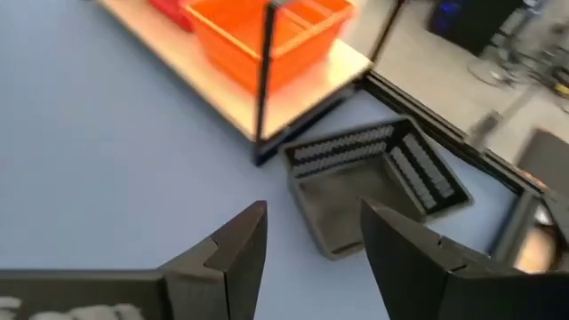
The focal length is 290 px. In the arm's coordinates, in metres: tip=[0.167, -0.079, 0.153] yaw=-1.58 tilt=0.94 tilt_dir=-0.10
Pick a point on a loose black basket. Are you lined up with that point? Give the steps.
Loose black basket: pixel (373, 174)
Going straight down, the gripper lands at: (272, 286)
Error right in the image ≈ 0.111 m
Error up in the image ≈ 0.120 m
Image right, in the arm's axes = (cos(yaw), sin(yaw)) = (cos(-1.58), sin(-1.58)) = (-0.009, -1.000)
Image up, in the arm's axes = (-sin(yaw), cos(yaw)) = (1.000, -0.009)
Move = error right * image right + error up * image up = 0.111 * (-0.009, -1.000) + 0.120 * (1.000, -0.009) = (0.119, -0.112) m
Goal = tip + move = (0.167, -0.079) + (0.119, -0.112) = (0.286, -0.191) m
Distance to move = sqrt(0.119^2 + (-0.112)^2) = 0.163 m
Lined up (within 0.02 m)? 0.163 >= 0.02, so no
